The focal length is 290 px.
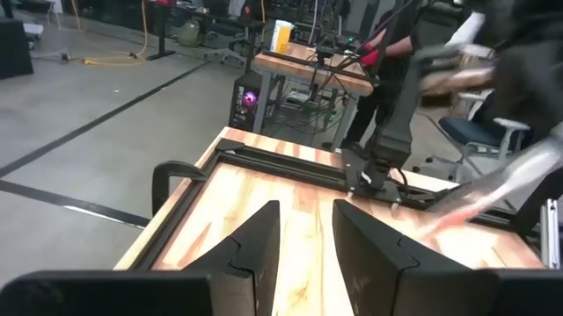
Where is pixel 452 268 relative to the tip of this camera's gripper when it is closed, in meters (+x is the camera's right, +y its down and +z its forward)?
(0.025, 0.003, -0.051)

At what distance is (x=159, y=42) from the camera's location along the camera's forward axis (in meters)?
4.128

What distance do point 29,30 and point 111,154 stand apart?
2.507 m

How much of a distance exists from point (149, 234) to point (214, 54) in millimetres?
4634

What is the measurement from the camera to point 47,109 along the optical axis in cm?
227.8

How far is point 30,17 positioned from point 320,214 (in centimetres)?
516.7

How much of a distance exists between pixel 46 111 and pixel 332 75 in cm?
223.5

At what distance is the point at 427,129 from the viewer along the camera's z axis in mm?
3636

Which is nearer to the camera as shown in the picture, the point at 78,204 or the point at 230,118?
the point at 78,204

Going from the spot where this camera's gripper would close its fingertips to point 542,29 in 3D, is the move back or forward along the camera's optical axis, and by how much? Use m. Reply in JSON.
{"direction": "forward", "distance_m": 0.103}

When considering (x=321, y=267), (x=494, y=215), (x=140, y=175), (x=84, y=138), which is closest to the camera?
(x=321, y=267)

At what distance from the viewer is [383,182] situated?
653 millimetres

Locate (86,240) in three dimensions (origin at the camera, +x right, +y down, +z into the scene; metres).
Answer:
(-0.941, 0.380, 1.351)

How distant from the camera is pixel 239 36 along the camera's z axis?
14.747 feet

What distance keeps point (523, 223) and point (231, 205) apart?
0.665m

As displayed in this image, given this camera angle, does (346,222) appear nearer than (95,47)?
Yes

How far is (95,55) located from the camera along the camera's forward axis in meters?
3.495

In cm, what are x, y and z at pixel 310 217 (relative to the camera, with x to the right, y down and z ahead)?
(5.2, 11.0, 55.8)

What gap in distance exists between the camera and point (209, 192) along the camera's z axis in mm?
554

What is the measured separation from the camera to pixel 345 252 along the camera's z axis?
9.1cm

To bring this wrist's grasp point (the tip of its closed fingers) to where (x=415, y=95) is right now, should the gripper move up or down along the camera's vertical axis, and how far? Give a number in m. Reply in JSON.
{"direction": "up", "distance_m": 0.151}

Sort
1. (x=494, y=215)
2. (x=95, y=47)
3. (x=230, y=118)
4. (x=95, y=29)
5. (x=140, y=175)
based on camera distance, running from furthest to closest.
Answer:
(x=95, y=29), (x=95, y=47), (x=230, y=118), (x=140, y=175), (x=494, y=215)

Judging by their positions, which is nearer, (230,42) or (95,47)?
(95,47)

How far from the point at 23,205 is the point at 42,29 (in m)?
3.119

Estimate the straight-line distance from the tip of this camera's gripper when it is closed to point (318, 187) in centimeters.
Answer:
55.4

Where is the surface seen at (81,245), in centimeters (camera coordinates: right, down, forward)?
(-94.7, 39.7, 132.3)

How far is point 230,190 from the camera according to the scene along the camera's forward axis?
574 millimetres
